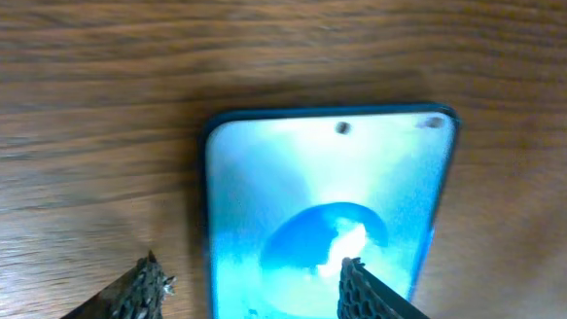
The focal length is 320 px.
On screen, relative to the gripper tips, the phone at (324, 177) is higher.
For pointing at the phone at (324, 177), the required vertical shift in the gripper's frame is up.
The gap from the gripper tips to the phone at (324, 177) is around 4cm.
